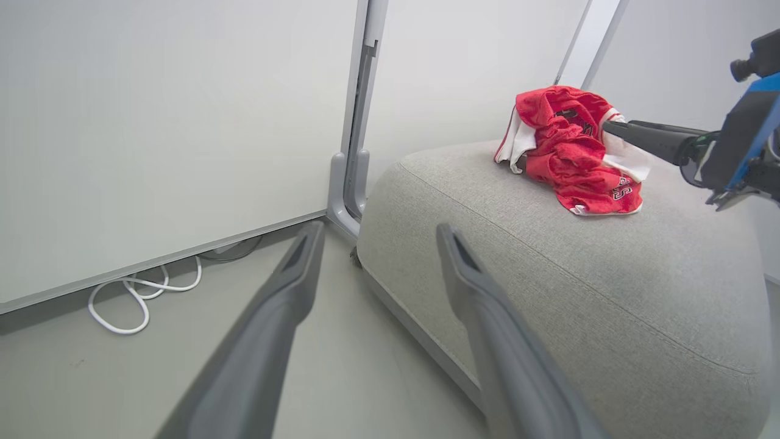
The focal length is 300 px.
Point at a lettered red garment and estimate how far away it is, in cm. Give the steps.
Position in the image: (564, 111)
Opposite edges: (547, 88), (605, 214)
Apparent span = √((605 − 547)² + (214 − 88)²) = 139 px
True span ≈ 19.2 cm
Depth = focal length × true span / apparent span = 300 × 19.2 / 139 = 41.4 cm
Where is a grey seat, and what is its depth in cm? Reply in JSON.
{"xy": [635, 287], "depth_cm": 30.3}
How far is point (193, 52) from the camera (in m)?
0.445
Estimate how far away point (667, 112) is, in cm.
106.8
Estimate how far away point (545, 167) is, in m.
0.425
